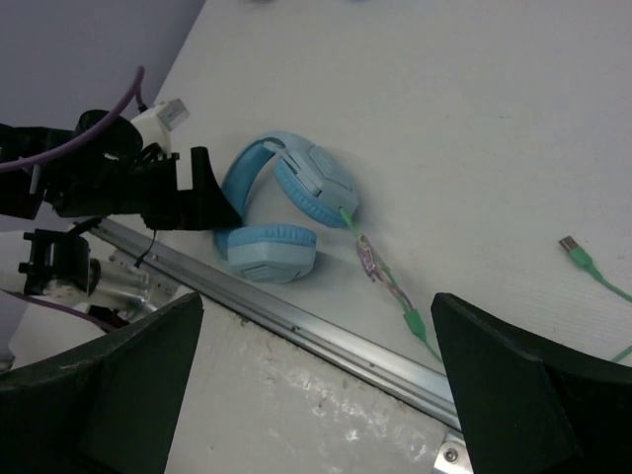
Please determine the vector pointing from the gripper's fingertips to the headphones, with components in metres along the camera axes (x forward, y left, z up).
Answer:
(0.234, 0.045, 0.011)
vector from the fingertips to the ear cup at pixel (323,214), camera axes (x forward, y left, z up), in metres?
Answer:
(0.255, -0.005, 0.049)
